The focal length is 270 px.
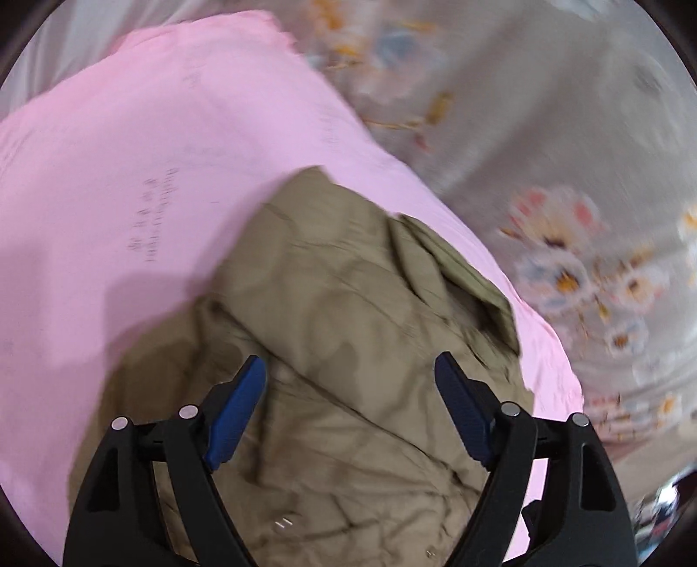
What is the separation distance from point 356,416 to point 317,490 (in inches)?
2.49

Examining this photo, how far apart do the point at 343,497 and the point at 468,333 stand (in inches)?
10.84

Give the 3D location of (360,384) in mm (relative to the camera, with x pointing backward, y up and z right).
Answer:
(-196, -76, 9)

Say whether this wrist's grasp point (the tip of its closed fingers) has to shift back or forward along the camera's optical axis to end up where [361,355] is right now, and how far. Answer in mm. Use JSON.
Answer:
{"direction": "forward", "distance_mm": 80}

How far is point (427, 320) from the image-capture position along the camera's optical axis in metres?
0.292

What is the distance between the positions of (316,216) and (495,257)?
18.21 inches

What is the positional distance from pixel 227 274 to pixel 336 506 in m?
0.180

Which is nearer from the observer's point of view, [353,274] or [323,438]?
[323,438]

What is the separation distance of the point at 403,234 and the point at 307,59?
399 millimetres

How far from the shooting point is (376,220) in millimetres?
308

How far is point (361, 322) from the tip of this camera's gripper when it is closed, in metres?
0.098

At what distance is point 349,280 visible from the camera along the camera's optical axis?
241 millimetres

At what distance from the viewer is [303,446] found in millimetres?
147

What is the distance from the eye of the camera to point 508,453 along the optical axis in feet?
0.165

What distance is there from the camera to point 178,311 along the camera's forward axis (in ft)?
0.524

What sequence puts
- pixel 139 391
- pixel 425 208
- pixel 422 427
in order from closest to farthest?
pixel 139 391 < pixel 422 427 < pixel 425 208

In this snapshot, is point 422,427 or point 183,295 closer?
point 183,295

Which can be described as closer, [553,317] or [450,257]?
[450,257]

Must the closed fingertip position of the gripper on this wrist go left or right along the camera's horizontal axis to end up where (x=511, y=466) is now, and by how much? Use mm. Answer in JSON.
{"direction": "right", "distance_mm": 41}

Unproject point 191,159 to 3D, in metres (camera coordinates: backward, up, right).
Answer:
(-0.205, 0.120, -0.150)

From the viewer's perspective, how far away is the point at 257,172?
0.815 feet

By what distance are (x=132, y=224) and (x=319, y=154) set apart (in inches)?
9.42

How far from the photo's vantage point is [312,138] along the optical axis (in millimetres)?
315

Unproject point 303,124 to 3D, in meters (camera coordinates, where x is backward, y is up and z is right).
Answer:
(-0.308, 0.213, -0.060)

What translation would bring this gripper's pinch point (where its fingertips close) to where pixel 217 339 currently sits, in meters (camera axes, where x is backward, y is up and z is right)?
(-0.017, 0.001, -0.080)

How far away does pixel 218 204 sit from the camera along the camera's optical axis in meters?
0.214

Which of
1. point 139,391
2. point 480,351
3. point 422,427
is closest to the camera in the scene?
point 139,391
